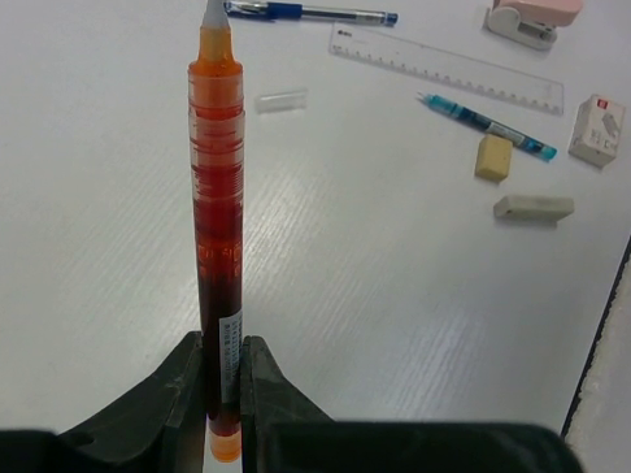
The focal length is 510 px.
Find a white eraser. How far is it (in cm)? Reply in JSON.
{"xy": [516, 205], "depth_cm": 37.7}
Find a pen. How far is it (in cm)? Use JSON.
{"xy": [435, 102], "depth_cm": 40.9}
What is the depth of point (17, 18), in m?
0.383
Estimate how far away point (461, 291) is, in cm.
36.7
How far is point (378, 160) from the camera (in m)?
0.389
